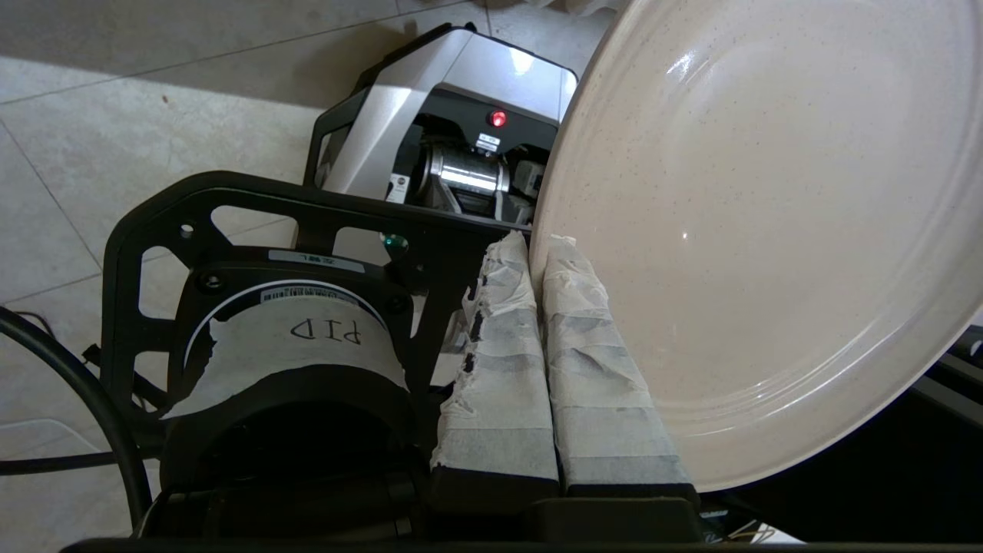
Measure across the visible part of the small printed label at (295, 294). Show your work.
True size ~ 3.4 cm
Endpoints: (261, 294), (349, 296)
Apparent size = sqrt((349 - 261)**2 + (296 - 294)**2) = 88 px
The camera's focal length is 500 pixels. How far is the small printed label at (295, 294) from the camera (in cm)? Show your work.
Distance = focal length * true size / apparent size = 500 * 3.4 / 88 = 19.3 cm
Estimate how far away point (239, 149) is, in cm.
99.6
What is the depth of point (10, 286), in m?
0.967
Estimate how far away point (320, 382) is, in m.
0.153
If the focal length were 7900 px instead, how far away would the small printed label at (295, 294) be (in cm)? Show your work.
Distance = focal length * true size / apparent size = 7900 * 3.4 / 88 = 305.2 cm
